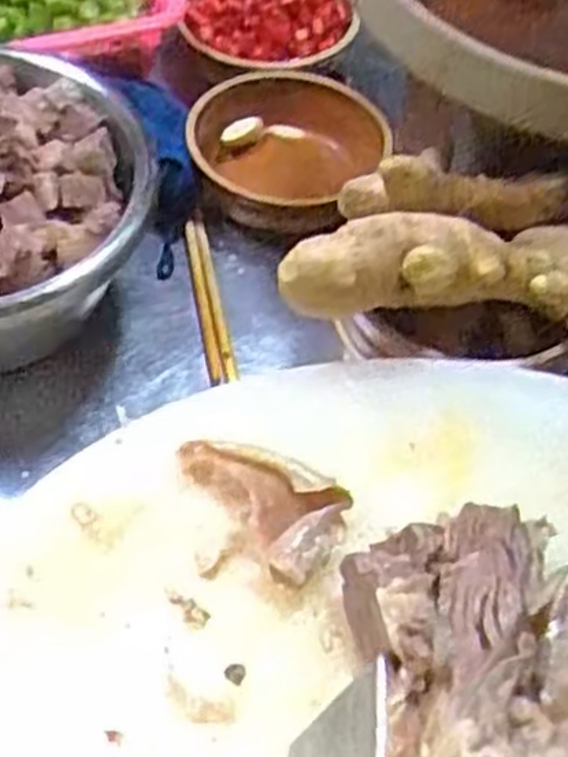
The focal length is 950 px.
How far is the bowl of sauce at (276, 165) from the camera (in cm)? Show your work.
Edge pixels: (187, 147), (392, 147)
True size ≈ 12.2 cm
Size in pixels = 392 - 187 = 205 px
Distance from the camera = focal length · true size / size in pixels = 950 · 12.2 / 205 = 56.5 cm
